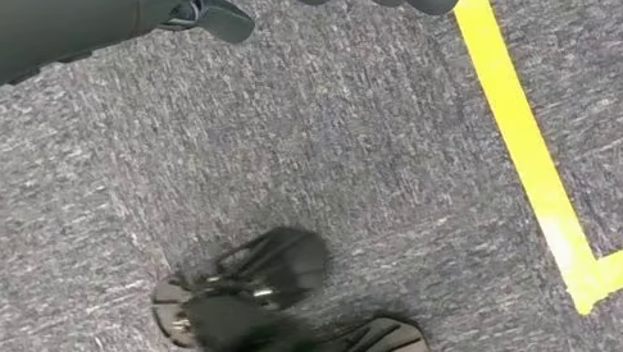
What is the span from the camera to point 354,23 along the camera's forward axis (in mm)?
609

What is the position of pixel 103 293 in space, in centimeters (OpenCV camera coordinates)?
(-26.0, 14.6, 71.1)

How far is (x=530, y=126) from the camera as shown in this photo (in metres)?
0.61

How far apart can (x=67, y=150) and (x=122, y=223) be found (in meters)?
0.11

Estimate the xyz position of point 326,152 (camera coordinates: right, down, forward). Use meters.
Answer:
(0.017, -0.028, 0.642)

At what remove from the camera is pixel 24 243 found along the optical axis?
2.330 ft

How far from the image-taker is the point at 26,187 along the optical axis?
69.5 cm

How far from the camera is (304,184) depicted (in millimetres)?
653

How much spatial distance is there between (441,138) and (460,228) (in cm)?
10.7

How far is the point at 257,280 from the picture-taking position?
66.0cm

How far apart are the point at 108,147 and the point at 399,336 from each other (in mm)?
413

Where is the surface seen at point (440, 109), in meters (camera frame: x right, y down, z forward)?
(0.145, -0.076, 0.617)

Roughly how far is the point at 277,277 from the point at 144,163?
0.689 ft

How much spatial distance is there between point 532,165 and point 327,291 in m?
0.28

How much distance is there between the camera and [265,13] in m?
0.62

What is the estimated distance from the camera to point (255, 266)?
0.66 m

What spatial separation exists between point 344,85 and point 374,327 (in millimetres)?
285

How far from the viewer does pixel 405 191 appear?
2.098 ft
